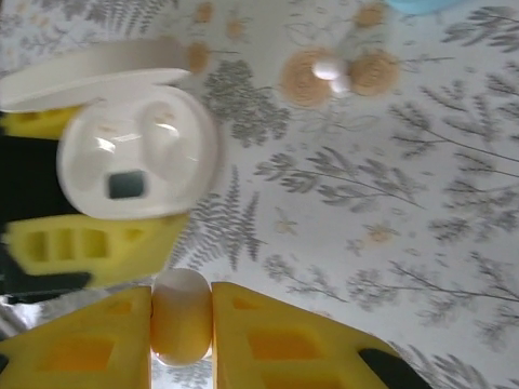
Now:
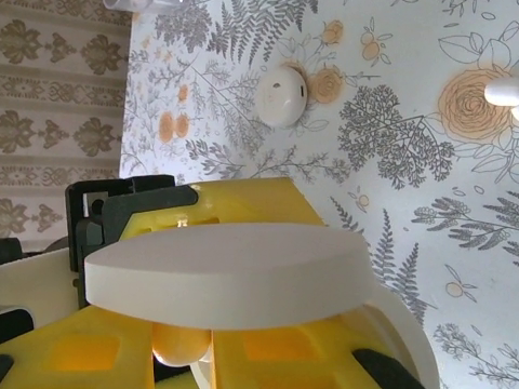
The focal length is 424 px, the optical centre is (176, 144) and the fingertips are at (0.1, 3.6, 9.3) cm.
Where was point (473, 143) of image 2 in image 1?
[303, 109]
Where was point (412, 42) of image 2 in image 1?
[266, 26]
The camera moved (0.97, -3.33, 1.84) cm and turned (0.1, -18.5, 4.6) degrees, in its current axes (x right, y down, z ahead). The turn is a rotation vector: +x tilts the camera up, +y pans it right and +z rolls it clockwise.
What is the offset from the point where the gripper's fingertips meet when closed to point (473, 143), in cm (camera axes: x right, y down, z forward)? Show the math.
Match in image 1: (303, 109)
Lens distortion: small
Without the rotation = (303, 109) rotated by (-0.1, 18.5, -4.6) degrees = (471, 86)
Parallax in y = 86 - 143 = -57 px
Pixels from centre = 86 - 144 = -58 px
Depth = (focal length · move down - pixels from centre · move ahead) / parallax = (424 · (-3.33) - (-58) · 1.84) / (-57) = (-1411.92 - (-106.72)) / (-57) = -1305.2 / (-57) = 22.9 cm
Right of the camera ≈ 16.3 cm
Down from the camera ≈ -0.1 cm
From the fingertips = (right, down, depth) - fingertips = (16.3, -0.1, 22.9) - (0.1, 3.6, 9.3) = (16.2, -3.7, 13.6) cm
Would closing now pinch that exact spot? no
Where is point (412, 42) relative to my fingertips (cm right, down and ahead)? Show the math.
Match in image 1: (266, 26)
Lens distortion: small
Without the rotation = (266, 26) rotated by (-0.1, 18.5, -4.6) degrees = (413, -2)
Parallax in y = -2 - 42 = -44 px
Pixels from centre = -2 - 144 = -146 px
Depth = (focal length · move down - pixels from centre · move ahead) / parallax = (424 · (-3.33) - (-146) · 1.84) / (-44) = (-1411.92 - (-268.64)) / (-44) = -1143.28 / (-44) = 26.0 cm
Right of the camera ≈ 14.7 cm
Down from the camera ≈ -6.3 cm
From the fingertips = (right, down, depth) - fingertips = (14.7, -6.3, 26.0) - (0.1, 3.6, 9.3) = (14.6, -9.9, 16.7) cm
Would closing now pinch that exact spot? no
